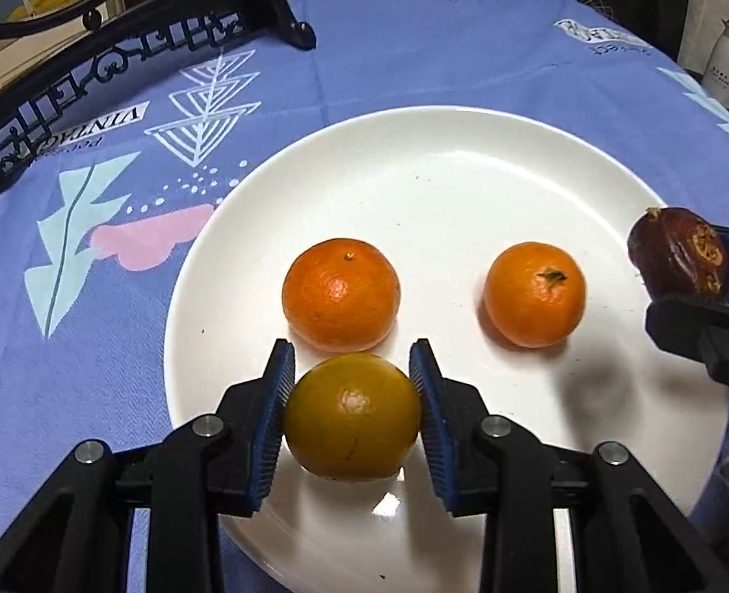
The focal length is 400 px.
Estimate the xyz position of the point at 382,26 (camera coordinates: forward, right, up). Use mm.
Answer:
(360, 21, 289)

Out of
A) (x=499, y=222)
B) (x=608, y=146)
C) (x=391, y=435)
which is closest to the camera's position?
(x=391, y=435)

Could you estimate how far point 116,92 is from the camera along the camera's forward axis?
1.012 feet

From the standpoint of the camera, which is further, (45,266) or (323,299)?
(45,266)

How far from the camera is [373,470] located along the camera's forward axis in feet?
0.304

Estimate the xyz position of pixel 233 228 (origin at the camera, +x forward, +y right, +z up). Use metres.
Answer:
(0.181, -0.062, 0.032)

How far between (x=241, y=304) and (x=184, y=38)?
1.066 ft

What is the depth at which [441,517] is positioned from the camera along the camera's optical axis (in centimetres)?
13.4

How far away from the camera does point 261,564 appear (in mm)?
103

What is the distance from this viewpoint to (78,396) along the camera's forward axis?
17.0 cm

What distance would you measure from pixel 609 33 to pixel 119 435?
23.12 inches

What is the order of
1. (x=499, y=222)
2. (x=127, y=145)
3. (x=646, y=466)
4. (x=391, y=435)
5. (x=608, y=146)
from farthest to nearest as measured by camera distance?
(x=127, y=145) > (x=608, y=146) > (x=499, y=222) > (x=646, y=466) > (x=391, y=435)

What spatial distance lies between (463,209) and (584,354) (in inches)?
3.91

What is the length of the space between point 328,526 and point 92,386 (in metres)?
0.140

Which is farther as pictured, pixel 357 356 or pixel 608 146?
pixel 608 146

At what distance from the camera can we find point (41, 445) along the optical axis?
15.3 centimetres

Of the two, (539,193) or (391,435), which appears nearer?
(391,435)

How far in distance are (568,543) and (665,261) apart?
11.0cm

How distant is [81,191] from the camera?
24.9cm

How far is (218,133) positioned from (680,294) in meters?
0.300

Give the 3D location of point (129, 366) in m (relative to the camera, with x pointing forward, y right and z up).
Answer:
(0.178, -0.119, -0.039)

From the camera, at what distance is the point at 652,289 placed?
92 millimetres

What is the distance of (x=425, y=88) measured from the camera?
0.287m
